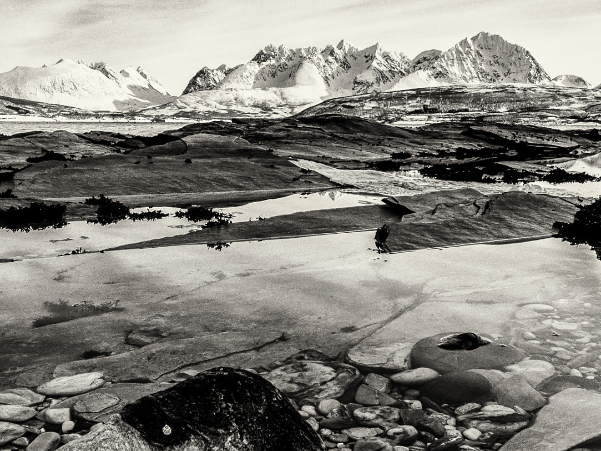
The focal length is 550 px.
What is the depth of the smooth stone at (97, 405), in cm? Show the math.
Edges: (72, 407), (121, 407)
True size ≈ 39.4 cm
Apparent size = 121 − 72 = 49 px
Depth = focal length × true size / apparent size = 550 × 39.4 / 49 = 442.2 cm
